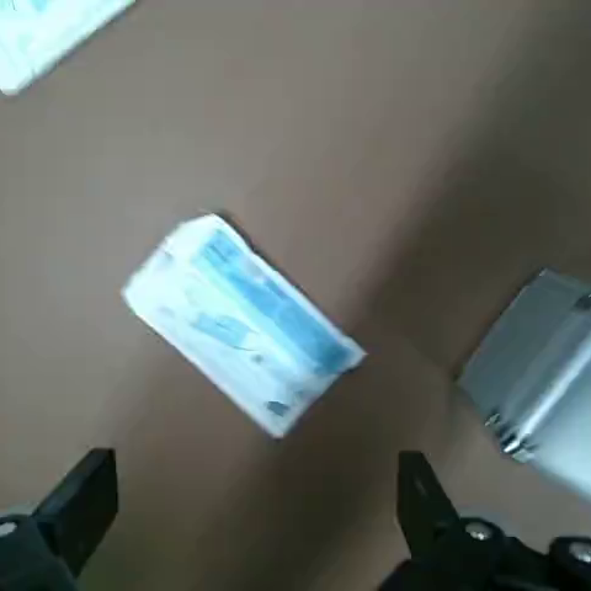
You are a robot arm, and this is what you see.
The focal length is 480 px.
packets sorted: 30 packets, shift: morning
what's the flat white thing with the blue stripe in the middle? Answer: a blue and white packet
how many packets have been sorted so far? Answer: 30 packets have been sorted so far.
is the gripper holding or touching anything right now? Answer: no, its fingers are open and empty.
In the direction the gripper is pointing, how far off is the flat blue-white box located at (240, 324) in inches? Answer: 14.2 inches
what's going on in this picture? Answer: a blue and white flat packet lies on a brown surface below an open black gripper, with part of another packet at the top left and a grey container-like object on the right.
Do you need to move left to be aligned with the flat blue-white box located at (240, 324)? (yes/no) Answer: yes
